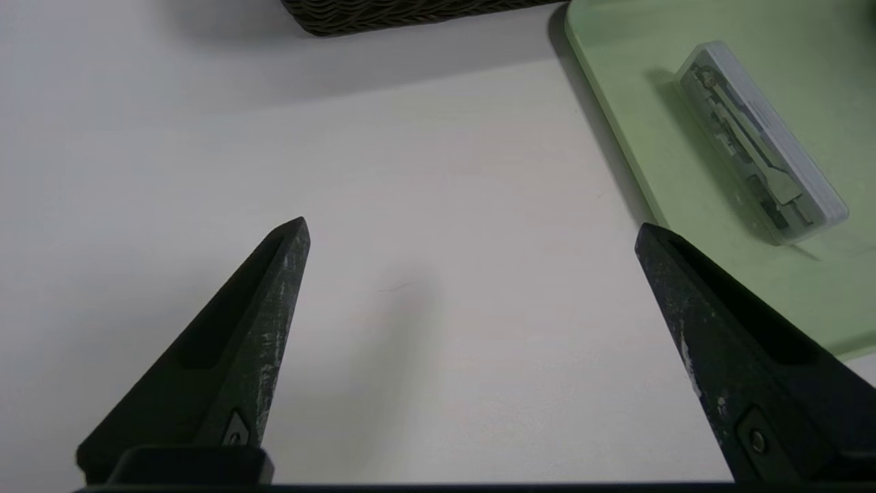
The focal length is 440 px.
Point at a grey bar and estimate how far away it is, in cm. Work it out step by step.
Position in the image: (759, 140)
Endpoints: (688, 57), (817, 230)
Span in the image = sqrt((817 - 688)**2 + (230 - 57)**2) = 216 px
Actual span ~ 12.3 cm
Distance from the camera = focal length * actual span / span in the image = 440 * 12.3 / 216 = 25.1 cm
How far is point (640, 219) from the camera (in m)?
0.251
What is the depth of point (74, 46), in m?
0.281
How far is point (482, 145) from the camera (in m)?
0.265
